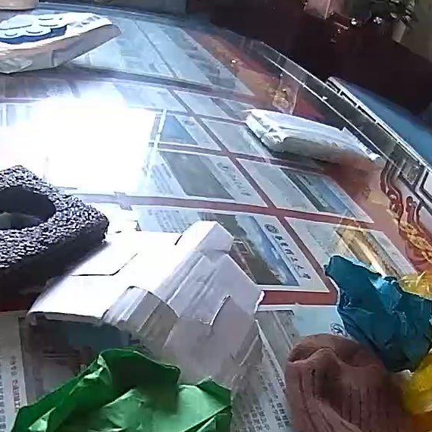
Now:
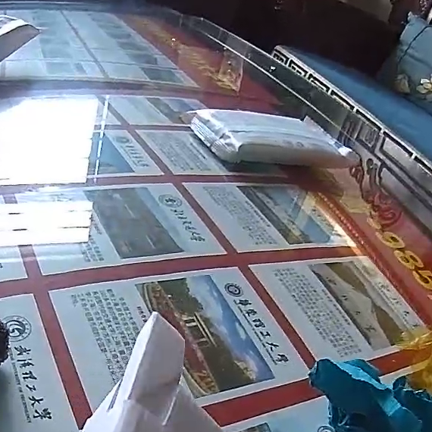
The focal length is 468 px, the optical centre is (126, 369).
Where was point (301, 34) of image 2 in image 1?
[354, 70]
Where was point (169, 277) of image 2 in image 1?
[222, 212]
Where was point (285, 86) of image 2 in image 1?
[333, 110]
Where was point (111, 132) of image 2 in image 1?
[179, 116]
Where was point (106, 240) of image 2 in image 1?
[175, 182]
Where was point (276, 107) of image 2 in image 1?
[320, 120]
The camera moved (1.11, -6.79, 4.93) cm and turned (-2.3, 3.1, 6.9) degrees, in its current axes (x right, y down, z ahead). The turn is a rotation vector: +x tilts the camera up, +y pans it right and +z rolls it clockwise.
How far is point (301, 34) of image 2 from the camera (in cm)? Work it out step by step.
Match in image 1: (354, 70)
Lens distortion: too large to triangulate
Estimated depth ≈ 113.0 cm
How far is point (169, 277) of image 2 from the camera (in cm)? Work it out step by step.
Match in image 1: (222, 212)
Lens distortion: too large to triangulate
Estimated depth ≈ 21.8 cm
